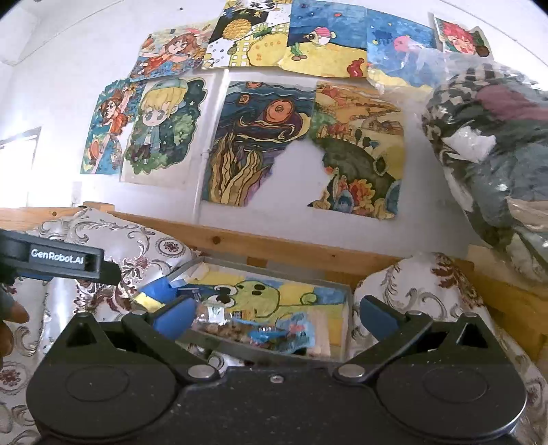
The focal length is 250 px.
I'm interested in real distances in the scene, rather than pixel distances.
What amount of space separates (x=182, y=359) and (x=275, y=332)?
12.22 inches

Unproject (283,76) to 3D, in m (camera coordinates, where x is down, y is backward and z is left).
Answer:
(-0.469, -0.645, -0.020)

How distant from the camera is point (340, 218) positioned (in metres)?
0.655

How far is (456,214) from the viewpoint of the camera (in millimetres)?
609

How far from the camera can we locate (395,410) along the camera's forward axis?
0.040 m

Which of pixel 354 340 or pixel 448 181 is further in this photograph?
pixel 448 181

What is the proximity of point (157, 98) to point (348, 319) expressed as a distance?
0.844 m

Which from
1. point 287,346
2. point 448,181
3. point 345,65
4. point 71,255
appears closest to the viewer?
point 71,255

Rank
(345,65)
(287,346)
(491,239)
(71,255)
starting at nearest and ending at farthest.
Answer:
1. (71,255)
2. (287,346)
3. (491,239)
4. (345,65)

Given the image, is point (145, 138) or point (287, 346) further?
point (145, 138)

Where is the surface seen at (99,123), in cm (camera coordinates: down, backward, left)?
(-43.3, -73.1, 67.7)

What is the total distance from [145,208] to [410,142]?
0.805 meters

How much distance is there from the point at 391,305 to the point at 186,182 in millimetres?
609

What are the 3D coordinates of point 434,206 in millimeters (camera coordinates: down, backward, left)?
(-83, -619, -441)

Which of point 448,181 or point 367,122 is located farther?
point 367,122

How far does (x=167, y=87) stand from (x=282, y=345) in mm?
820

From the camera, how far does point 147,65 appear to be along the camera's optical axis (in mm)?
694

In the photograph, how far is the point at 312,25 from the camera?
0.618 metres

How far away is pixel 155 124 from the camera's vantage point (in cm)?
69.9

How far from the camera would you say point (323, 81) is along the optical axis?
2.079 ft

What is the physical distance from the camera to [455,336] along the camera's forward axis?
0.208 ft

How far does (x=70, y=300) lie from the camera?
33.0 cm

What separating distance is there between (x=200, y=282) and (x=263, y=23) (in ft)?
2.676
